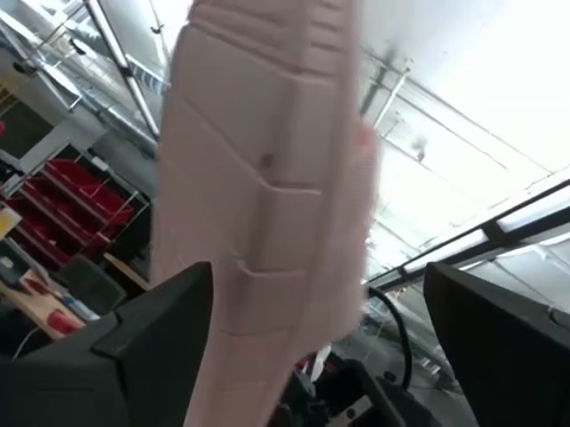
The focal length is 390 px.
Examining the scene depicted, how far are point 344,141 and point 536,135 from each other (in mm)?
2613

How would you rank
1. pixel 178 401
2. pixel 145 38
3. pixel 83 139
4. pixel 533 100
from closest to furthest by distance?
1. pixel 178 401
2. pixel 533 100
3. pixel 145 38
4. pixel 83 139

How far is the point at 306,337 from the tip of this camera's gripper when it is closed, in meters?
0.025

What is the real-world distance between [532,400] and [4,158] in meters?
3.101

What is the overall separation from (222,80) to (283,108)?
37mm

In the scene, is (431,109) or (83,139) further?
(83,139)

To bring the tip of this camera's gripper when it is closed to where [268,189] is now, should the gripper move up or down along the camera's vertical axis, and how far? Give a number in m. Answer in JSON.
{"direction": "up", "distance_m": 0.027}

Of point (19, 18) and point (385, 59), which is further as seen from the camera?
point (19, 18)

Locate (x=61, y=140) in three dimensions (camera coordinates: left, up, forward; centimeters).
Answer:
(273.1, 89.1, 467.4)

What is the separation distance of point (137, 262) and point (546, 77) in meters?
4.315

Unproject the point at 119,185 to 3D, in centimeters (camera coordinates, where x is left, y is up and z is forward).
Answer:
(203.0, 34.3, 470.6)

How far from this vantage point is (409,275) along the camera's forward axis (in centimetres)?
303.3

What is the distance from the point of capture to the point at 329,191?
0.106 meters

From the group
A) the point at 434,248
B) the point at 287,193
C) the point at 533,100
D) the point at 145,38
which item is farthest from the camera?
the point at 145,38

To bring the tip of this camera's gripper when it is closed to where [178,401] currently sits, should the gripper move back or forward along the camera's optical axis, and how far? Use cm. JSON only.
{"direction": "back", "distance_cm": 2.8}

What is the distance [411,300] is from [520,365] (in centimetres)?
479.7

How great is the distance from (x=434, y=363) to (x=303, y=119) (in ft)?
17.250

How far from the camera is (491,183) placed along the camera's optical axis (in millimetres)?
2763

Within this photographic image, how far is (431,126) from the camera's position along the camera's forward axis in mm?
2730

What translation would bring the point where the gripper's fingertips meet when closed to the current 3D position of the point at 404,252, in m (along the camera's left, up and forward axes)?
(-1.268, -0.393, 4.009)

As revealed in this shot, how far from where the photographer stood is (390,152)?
126.92 inches

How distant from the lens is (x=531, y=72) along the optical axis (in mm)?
1970

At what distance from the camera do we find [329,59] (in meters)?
0.093

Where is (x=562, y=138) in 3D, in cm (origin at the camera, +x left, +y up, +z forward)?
(-155.5, 42.4, 213.7)

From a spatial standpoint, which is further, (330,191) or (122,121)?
(122,121)

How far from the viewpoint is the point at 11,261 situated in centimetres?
182.3

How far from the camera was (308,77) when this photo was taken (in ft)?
0.306
